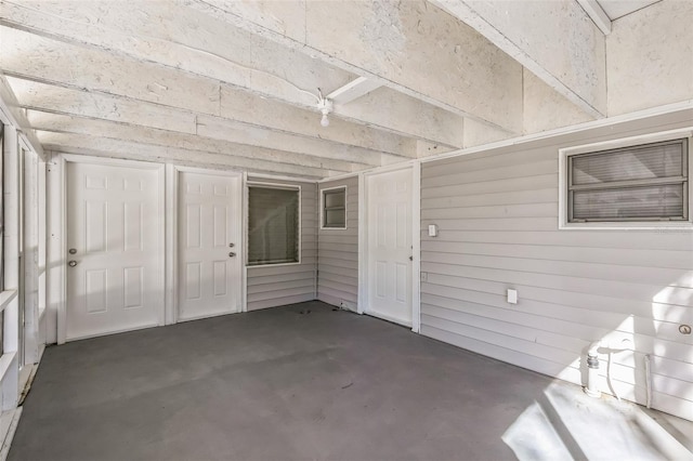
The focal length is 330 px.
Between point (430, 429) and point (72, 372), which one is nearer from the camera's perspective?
point (430, 429)

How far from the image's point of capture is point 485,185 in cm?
339

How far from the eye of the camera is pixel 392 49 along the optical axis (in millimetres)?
1729

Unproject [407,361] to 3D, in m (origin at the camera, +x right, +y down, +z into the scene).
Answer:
(0.60, 1.29, 3.24)

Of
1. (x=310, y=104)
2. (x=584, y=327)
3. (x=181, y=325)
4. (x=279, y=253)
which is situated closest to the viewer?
(x=310, y=104)

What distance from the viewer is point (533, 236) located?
3.02m

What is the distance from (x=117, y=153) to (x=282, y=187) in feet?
7.65

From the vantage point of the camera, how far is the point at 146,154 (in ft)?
13.3

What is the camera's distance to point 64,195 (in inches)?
149

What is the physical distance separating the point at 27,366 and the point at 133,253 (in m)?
1.58

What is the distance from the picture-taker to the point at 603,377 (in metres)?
2.57

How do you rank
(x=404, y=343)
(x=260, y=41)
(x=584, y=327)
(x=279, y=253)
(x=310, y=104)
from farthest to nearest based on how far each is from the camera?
(x=279, y=253) → (x=404, y=343) → (x=584, y=327) → (x=310, y=104) → (x=260, y=41)

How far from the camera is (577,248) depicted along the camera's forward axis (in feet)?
9.01

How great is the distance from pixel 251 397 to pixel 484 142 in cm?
319

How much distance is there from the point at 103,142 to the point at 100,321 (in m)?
2.19

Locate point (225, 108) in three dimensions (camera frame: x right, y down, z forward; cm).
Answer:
(-91, -92, 250)

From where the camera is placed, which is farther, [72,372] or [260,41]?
[72,372]

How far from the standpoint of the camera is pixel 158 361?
329 cm

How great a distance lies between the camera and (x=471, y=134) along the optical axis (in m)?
3.47

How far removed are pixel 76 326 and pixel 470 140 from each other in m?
5.03

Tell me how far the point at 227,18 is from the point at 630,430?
10.6ft

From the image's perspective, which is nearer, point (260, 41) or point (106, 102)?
point (260, 41)

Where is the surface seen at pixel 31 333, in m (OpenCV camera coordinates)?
(-2.98, 0.98, 3.14)
